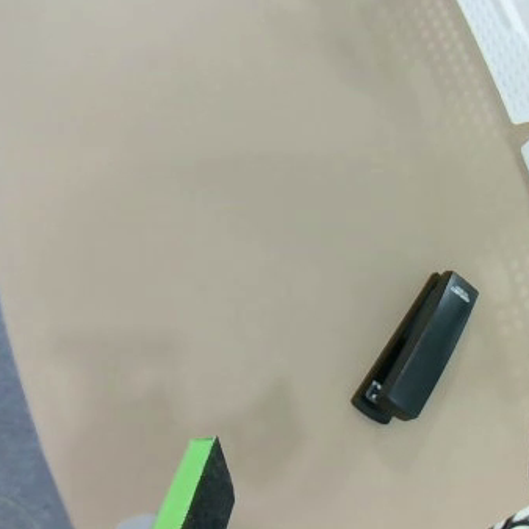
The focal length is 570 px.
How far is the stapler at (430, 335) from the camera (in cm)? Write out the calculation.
Real size ≈ 12.1 cm
Endpoints: (375, 422), (466, 281)
Apparent size = sqrt((466 - 375)^2 + (422 - 281)^2) = 168 px
Distance = focal length * real size / apparent size = 570 * 12.1 / 168 = 41.1 cm
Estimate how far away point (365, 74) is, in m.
0.45
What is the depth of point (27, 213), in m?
0.37
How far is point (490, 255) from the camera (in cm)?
45.3
